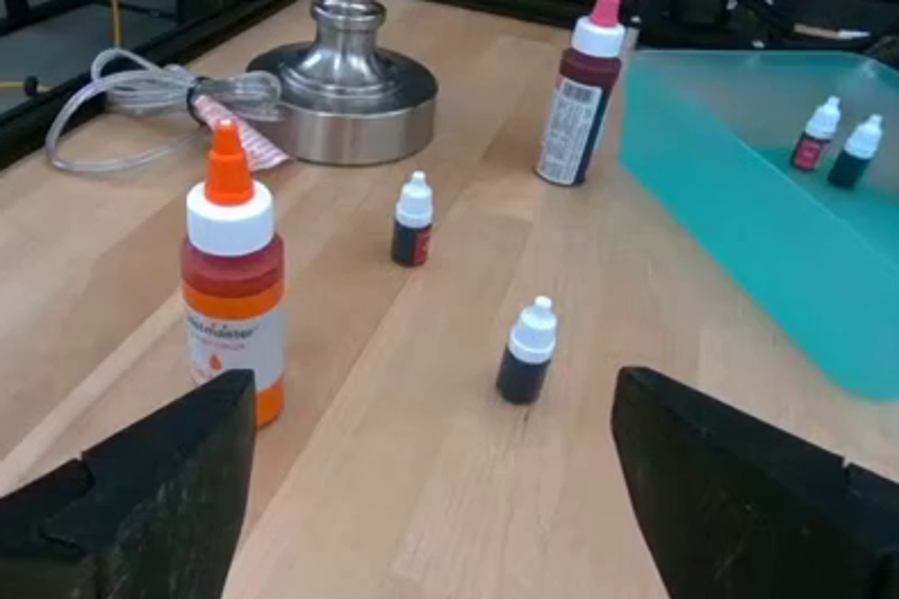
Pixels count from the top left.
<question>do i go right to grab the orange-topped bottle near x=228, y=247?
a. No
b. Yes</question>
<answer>a.</answer>
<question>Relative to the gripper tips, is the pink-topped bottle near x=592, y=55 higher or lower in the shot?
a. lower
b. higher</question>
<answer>b.</answer>
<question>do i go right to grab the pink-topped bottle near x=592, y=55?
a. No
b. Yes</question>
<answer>b.</answer>
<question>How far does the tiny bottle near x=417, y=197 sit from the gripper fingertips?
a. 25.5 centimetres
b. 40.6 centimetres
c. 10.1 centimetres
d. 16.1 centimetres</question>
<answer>a.</answer>
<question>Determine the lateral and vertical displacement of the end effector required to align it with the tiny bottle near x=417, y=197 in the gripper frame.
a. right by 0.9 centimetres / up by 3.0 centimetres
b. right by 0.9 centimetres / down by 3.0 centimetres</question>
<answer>b.</answer>
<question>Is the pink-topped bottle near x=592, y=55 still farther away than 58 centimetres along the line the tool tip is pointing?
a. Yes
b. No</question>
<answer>b.</answer>
